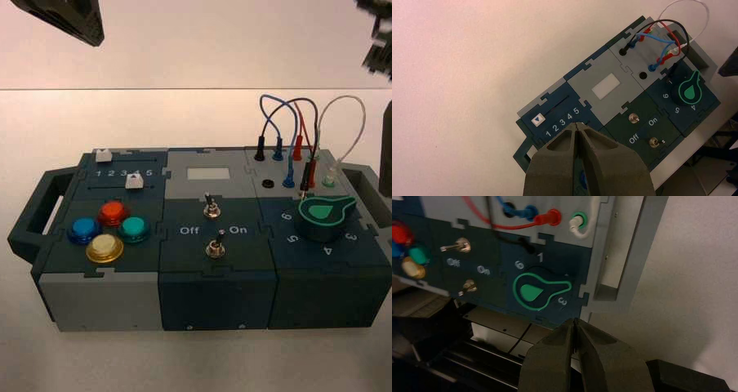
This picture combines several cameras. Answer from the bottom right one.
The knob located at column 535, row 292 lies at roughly 17.3 cm from the camera.
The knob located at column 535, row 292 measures 5.7 cm across.
